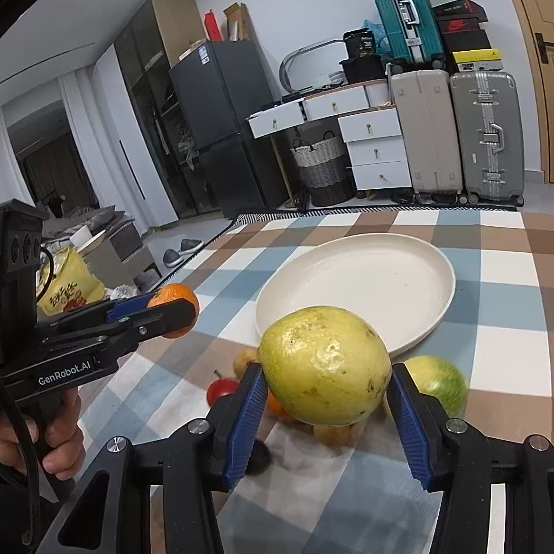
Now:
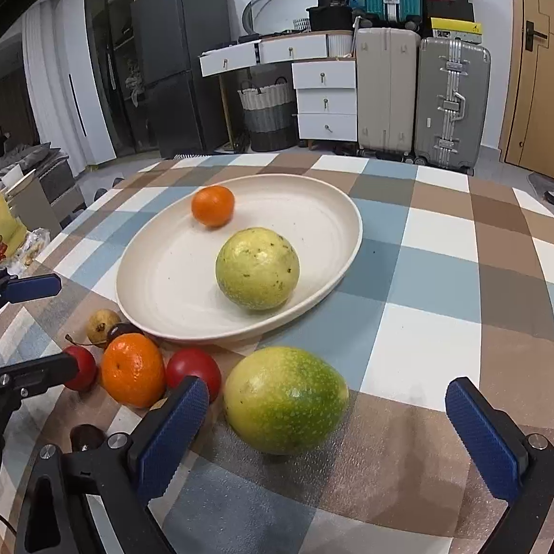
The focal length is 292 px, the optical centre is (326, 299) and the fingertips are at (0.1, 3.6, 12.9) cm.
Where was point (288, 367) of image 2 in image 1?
[432, 365]
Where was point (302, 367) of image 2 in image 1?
[441, 364]
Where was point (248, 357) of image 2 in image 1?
[406, 363]
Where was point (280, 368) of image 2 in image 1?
[428, 366]
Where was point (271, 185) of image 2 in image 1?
[369, 243]
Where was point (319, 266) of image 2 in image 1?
[426, 304]
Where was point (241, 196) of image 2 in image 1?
[346, 253]
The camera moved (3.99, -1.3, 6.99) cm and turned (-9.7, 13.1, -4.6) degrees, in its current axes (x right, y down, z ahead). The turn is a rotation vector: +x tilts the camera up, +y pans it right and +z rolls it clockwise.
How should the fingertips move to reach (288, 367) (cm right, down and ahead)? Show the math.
Match in image 1: (432, 365)
Lens distortion: too large to triangulate
Estimated depth ≈ 11.8 cm
Right of the camera = (x − centre x) × depth / focal length = (288 − 326) × 11.8 / 292 = -1.5 cm
Down from the camera = (y − centre y) × depth / focal length = (367 − 299) × 11.8 / 292 = 2.7 cm
Offset = (right, down, depth) − fingertips = (-1.5, 2.7, 11.8) − (0.1, 3.6, 12.9) = (-1.6, -0.9, -1.1) cm
Between the fingers? maybe
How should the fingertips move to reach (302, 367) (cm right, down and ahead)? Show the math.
Match in image 1: (441, 364)
Lens distortion: too large to triangulate
Estimated depth ≈ 11.9 cm
Right of the camera = (x − centre x) × depth / focal length = (302 − 326) × 11.9 / 292 = -1.0 cm
Down from the camera = (y − centre y) × depth / focal length = (367 − 299) × 11.9 / 292 = 2.8 cm
Offset = (right, down, depth) − fingertips = (-1.0, 2.8, 11.9) − (0.1, 3.6, 12.9) = (-1.1, -0.8, -1.0) cm
Between the fingers? maybe
